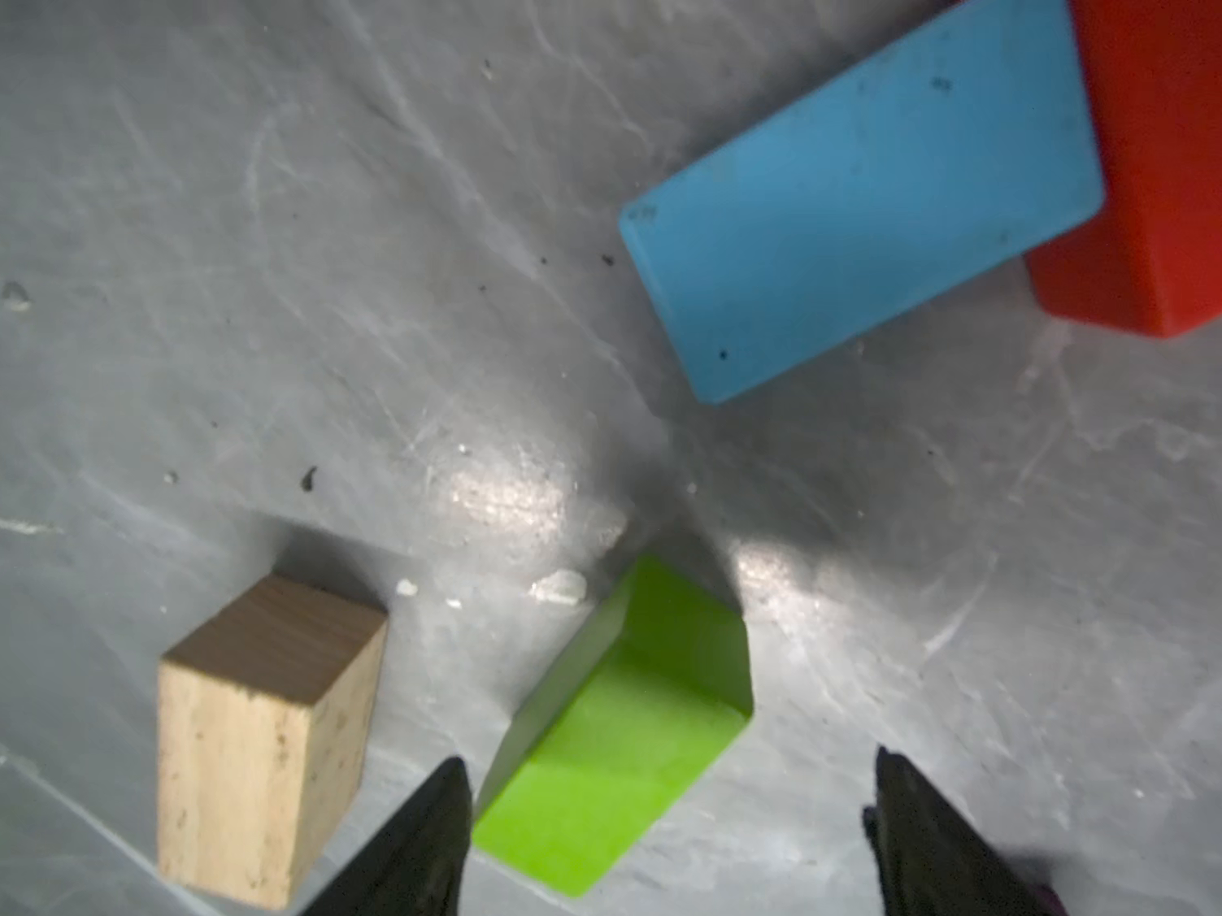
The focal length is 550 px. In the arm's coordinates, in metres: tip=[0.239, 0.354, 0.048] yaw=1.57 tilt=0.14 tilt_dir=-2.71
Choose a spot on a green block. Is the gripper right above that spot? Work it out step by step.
Green block: at (615, 735)
Going straight down, the gripper lands at: (654, 753)
Error right in the picture ~ -0.007 m
Error up in the picture ~ 0.004 m
Picture right, in the arm's axes = (cos(yaw), sin(yaw)) = (cos(1.57), sin(1.57)) = (0.001, 1.000)
Picture up, in the arm's axes = (-sin(yaw), cos(yaw)) = (-1.000, 0.001)
Move = error right * picture right + error up * picture up = -0.007 * (0.001, 1.000) + 0.004 * (-1.000, 0.001) = (-0.004, -0.007) m
Target = tip + move = (0.239, 0.354) + (-0.004, -0.007) = (0.235, 0.347) m
Length of the move = sqrt((-0.004)**2 + (-0.007)**2) = 0.008 m
Lined up (within 0.02 m)? 0.008 < 0.02, so yes
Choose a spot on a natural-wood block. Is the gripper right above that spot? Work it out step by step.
Natural-wood block: at (261, 735)
Going straight down, the gripper lands at: (654, 753)
Error right in the picture ~ -0.077 m
Error up in the picture ~ -0.001 m
Picture right, in the arm's axes = (cos(yaw), sin(yaw)) = (cos(1.57), sin(1.57)) = (0.001, 1.000)
Picture up, in the arm's axes = (-sin(yaw), cos(yaw)) = (-1.000, 0.001)
Move = error right * picture right + error up * picture up = -0.077 * (0.001, 1.000) + (-0.001) * (-1.000, 0.001) = (0.001, -0.077) m
Target = tip + move = (0.239, 0.354) + (0.001, -0.077) = (0.240, 0.277) m
Length of the move = sqrt(0.001**2 + (-0.077)**2) = 0.077 m
Lined up (within 0.02 m)? 0.077 >= 0.02, so no
